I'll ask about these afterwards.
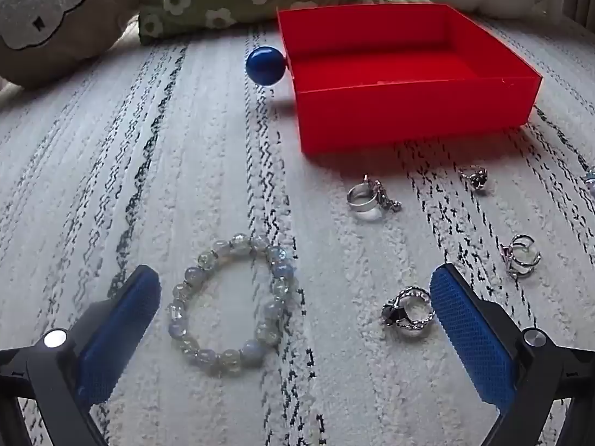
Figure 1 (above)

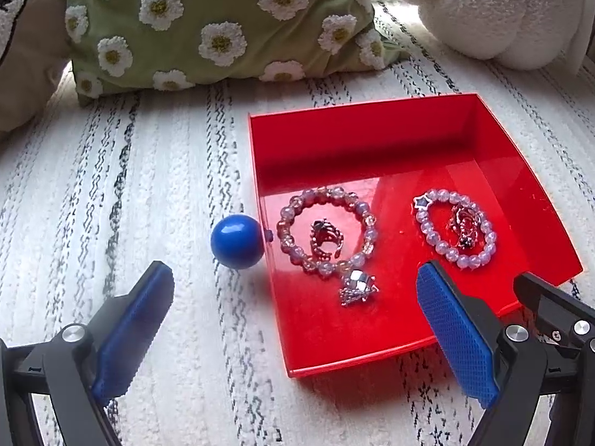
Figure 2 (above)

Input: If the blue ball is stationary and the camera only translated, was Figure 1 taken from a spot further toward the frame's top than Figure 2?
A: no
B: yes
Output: A
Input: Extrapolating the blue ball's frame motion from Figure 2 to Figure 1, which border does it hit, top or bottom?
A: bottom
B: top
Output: B
